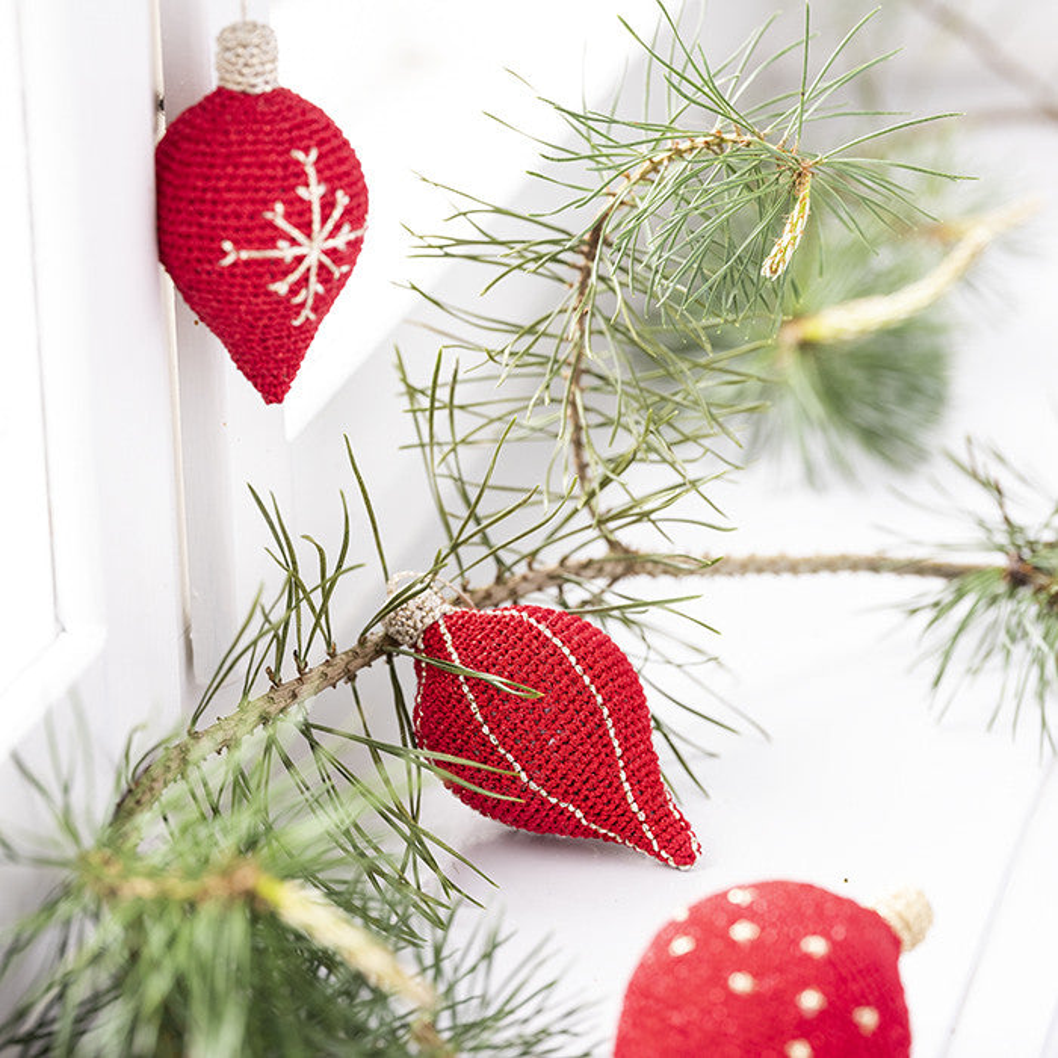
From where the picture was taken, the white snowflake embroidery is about 60.8 centimeters away.
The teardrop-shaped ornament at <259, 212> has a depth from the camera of 59.8 centimeters.
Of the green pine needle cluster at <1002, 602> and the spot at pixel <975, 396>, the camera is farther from the spot at pixel <975, 396>.
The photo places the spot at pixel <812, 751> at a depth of 77.7 centimeters.
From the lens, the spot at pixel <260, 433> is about 69.0 centimeters away.
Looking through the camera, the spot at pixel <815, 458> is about 100.4 centimeters away.
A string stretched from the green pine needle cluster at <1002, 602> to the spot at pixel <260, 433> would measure 29.6 centimeters.
